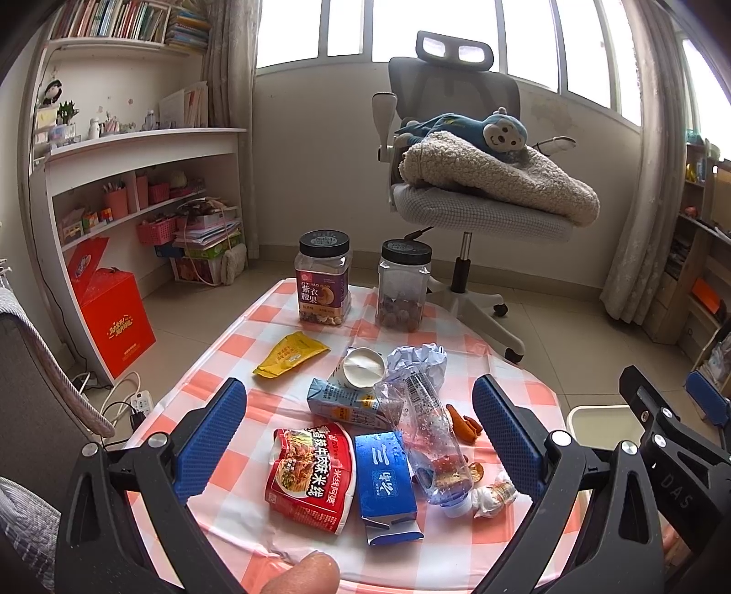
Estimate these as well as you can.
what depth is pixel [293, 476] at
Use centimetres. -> The depth is 23.4 cm.
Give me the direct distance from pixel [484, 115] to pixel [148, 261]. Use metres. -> They're about 1.682 m apart.
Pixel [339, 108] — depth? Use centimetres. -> 110.3 cm from the camera.
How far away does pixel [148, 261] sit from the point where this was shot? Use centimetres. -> Somewhere near 115.7 cm.
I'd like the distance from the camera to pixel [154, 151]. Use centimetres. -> It's about 67.5 cm away.
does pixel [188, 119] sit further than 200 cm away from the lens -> Nope
